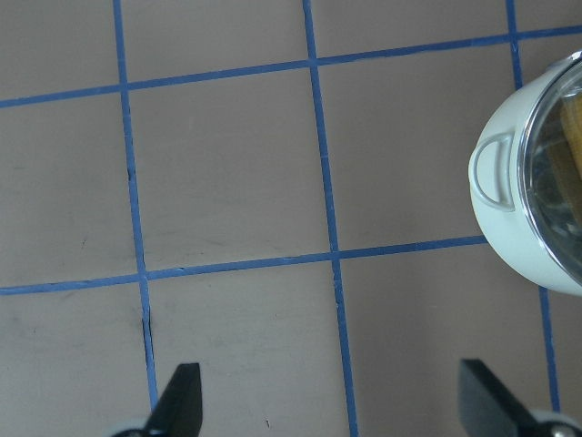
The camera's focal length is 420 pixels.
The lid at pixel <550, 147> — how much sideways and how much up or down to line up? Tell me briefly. Shift 260 millimetres right and 103 millimetres up.
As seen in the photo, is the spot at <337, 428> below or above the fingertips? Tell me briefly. The spot at <337, 428> appears below the fingertips in the photo.
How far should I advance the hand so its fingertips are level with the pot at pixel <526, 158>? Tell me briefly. Something like 218 millimetres.
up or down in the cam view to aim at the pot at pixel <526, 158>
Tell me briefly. Camera frame says up.
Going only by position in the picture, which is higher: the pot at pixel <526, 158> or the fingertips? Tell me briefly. The pot at pixel <526, 158> is higher in the picture.
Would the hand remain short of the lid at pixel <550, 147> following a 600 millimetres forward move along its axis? nope
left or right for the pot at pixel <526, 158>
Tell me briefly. For the pot at pixel <526, 158>, it's right.
